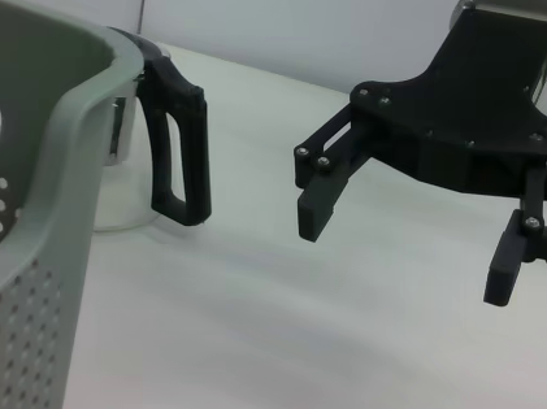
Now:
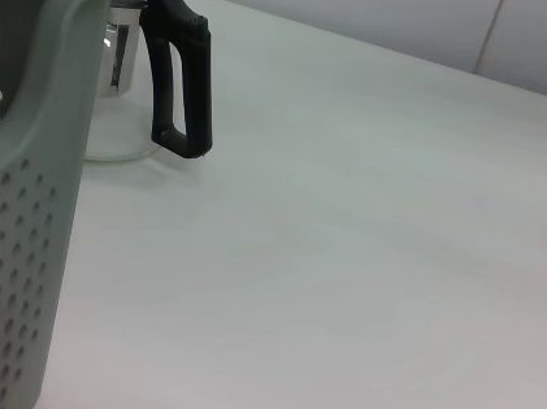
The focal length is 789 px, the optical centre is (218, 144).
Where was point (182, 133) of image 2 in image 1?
[181, 200]
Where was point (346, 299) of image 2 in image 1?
[350, 366]
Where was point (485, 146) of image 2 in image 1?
[479, 199]
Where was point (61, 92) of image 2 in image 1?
[69, 193]
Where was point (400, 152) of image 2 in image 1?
[396, 209]
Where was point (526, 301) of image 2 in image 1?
[529, 361]
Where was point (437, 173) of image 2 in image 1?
[433, 229]
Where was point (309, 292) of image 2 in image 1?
[313, 361]
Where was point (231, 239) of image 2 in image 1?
[233, 307]
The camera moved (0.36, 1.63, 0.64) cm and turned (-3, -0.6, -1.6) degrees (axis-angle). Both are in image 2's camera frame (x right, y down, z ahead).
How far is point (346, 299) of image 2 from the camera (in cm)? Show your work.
Match in image 1: (350, 366)
Lens distortion: small
Corrected for the turn = (350, 366) rotated by (3, 0.6, 1.6) degrees = (351, 326)
Shift in y = 326 - 299 = 27 px
Pixels from centre = 326 - 144 = 182 px
Depth = (focal length × move down - pixels from centre × move ahead) / shift = (789 × 1.63 - 182 × 0.64) / 27 = (1286.07 - 116.48) / 27 = 1169.59 / 27 = 43.3 cm
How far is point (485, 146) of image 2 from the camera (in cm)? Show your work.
Match in image 1: (479, 199)
Lens distortion: small
Corrected for the turn = (479, 199) rotated by (3, 0.6, 1.6) degrees = (486, 165)
Shift in y = 165 - 146 = 19 px
Pixels from centre = 165 - 144 = 21 px
Depth = (focal length × move down - pixels from centre × move ahead) / shift = (789 × 1.63 - 21 × 0.64) / 19 = (1286.07 - 13.44) / 19 = 1272.63 / 19 = 67.0 cm
